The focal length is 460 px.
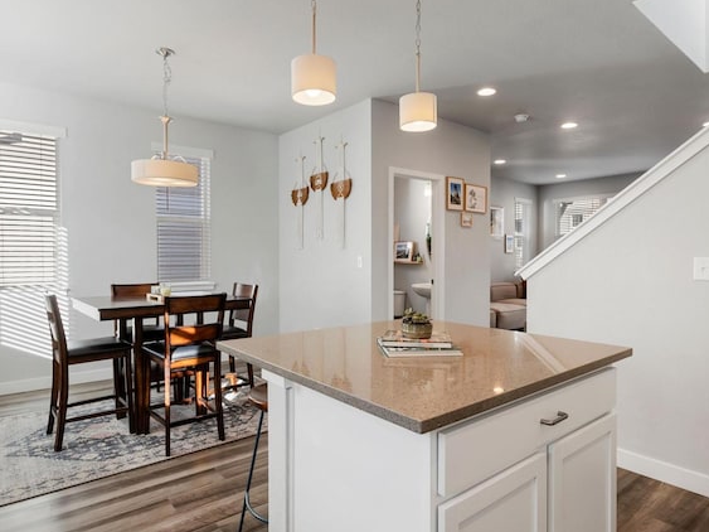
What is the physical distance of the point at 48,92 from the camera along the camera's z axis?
4.14 meters

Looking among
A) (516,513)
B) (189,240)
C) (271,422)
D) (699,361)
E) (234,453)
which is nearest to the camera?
(516,513)

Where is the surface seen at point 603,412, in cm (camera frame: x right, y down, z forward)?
(84, 50, 156)

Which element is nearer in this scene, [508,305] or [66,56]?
[66,56]

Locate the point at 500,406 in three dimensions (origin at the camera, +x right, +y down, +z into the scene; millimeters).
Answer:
(362, 347, 1140)

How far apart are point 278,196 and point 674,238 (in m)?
4.25

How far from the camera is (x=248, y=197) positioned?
5436mm

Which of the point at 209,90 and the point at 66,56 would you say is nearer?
the point at 66,56

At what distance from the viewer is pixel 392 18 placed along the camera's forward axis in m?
2.85

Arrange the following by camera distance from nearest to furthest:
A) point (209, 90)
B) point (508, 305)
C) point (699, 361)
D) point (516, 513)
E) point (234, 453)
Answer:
point (516, 513)
point (699, 361)
point (234, 453)
point (209, 90)
point (508, 305)

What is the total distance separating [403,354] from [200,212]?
4154 millimetres

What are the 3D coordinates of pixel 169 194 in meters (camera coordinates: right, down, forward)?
(-1.98, -0.76, 4.86)

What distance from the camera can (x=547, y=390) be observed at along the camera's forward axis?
131cm

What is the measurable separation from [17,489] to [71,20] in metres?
2.76

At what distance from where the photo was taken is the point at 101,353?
3013 mm

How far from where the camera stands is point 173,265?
4910 mm

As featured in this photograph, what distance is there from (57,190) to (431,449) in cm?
449

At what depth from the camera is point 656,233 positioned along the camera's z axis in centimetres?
248

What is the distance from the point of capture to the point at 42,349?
4187mm

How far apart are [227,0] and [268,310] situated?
3.63 meters

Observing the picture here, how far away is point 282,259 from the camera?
564 centimetres

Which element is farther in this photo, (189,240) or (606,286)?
(189,240)

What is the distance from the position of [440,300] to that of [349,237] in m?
1.24
